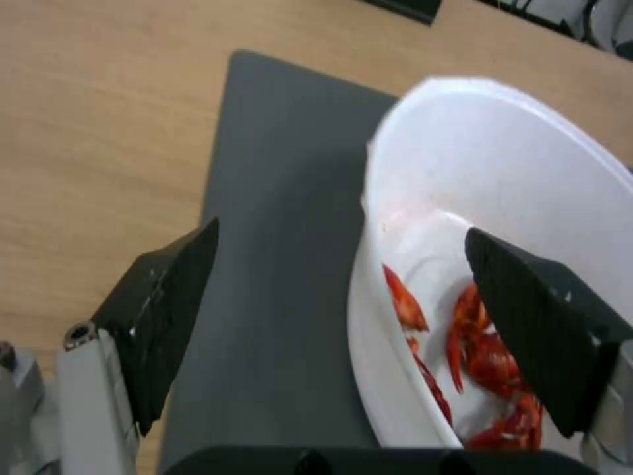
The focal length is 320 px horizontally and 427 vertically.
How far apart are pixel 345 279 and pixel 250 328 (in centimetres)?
8.2

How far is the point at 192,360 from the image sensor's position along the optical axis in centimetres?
20.4

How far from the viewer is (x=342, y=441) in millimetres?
207

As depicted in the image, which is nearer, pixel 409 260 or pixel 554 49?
pixel 409 260

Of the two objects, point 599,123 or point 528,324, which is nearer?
point 528,324

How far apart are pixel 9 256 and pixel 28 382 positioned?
0.627ft

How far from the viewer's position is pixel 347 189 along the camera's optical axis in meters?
0.302

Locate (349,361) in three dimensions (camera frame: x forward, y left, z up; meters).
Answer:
(0.231, -0.023, -0.068)

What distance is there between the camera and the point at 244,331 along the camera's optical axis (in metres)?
0.221

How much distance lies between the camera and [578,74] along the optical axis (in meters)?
0.581

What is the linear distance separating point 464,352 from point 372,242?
0.392ft

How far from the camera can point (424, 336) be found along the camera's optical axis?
0.236 metres

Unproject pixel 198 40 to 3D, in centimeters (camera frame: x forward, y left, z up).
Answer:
(34.6, 12.8, 16.0)

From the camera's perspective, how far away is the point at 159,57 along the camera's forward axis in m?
0.319

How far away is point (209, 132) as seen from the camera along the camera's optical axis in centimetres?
29.4

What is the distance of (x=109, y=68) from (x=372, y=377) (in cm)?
30.9

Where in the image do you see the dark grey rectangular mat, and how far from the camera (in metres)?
[290,218], 0.272 metres

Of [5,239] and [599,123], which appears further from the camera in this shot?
[599,123]
